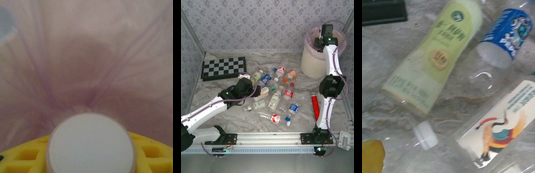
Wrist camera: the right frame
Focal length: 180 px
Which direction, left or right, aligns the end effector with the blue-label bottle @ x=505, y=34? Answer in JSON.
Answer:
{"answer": "right"}
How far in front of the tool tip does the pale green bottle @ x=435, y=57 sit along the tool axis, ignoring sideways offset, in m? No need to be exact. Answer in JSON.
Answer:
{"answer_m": 0.14}
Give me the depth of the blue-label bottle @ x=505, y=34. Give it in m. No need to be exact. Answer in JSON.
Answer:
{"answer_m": 0.25}
